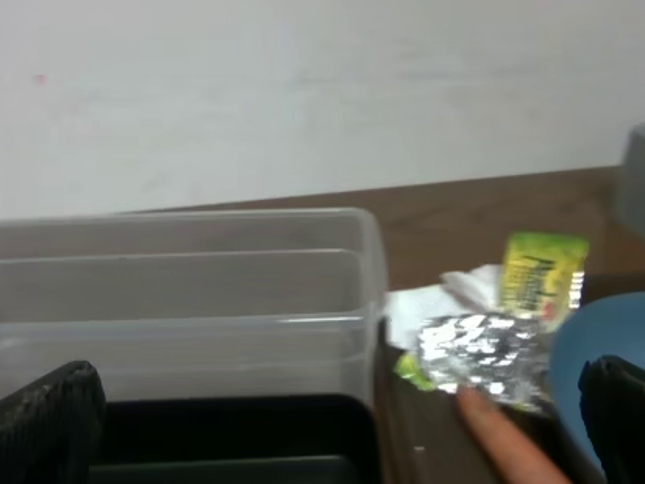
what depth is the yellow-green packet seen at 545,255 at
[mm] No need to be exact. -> 361 mm, roughly.
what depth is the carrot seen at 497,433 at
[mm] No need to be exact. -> 286 mm, roughly.
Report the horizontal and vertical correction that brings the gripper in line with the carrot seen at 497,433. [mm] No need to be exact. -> 88 mm right and 168 mm down, then it's aligned.
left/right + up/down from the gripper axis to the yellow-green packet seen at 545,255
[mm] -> To center the yellow-green packet seen at 545,255 on the tool axis, the gripper moves 145 mm right and 118 mm down.
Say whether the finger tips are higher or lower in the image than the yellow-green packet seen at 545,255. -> The finger tips are lower in the image.
